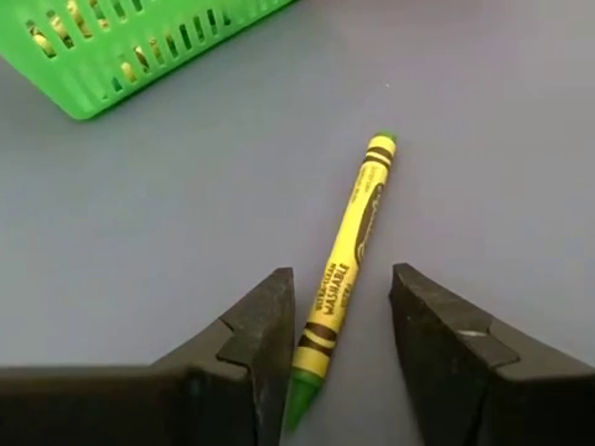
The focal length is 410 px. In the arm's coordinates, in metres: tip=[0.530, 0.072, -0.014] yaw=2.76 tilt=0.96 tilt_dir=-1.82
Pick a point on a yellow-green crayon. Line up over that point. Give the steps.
Yellow-green crayon: at (346, 259)
Where the gripper would land: (344, 289)
Offset right in the image ≈ 0.002 m
Offset up in the image ≈ 0.001 m
Image right, in the arm's axes = (cos(yaw), sin(yaw)) = (cos(2.76), sin(2.76)) = (-0.928, 0.372)
Image up, in the arm's axes = (-sin(yaw), cos(yaw)) = (-0.372, -0.928)
Move = offset right * image right + offset up * image up = 0.002 * (-0.928, 0.372) + 0.001 * (-0.372, -0.928) = (-0.002, 0.000) m
Goal = tip + move = (0.530, 0.072) + (-0.002, 0.000) = (0.528, 0.072) m
Length of the move = sqrt((-0.002)^2 + 0.000^2) = 0.002 m
Lined up to begin with (within 0.02 m)? 0.002 < 0.02, so yes
